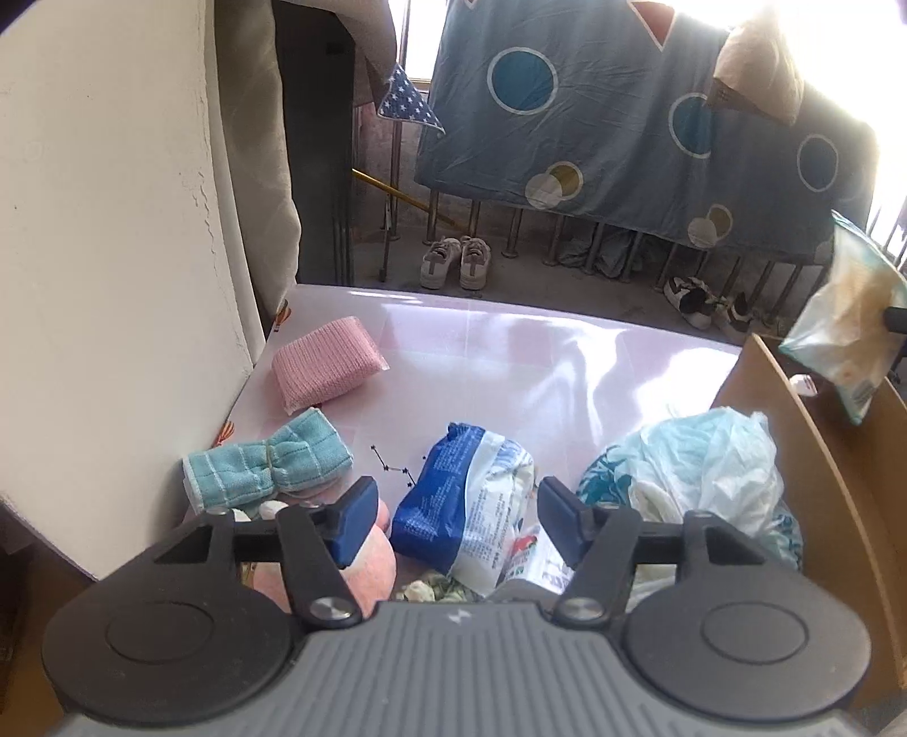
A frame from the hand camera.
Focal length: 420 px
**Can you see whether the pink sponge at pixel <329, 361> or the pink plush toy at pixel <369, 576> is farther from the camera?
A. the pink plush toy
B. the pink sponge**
B.

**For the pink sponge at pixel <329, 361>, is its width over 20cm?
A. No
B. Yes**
A.

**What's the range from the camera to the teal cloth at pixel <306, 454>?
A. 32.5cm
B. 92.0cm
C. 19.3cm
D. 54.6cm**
A.

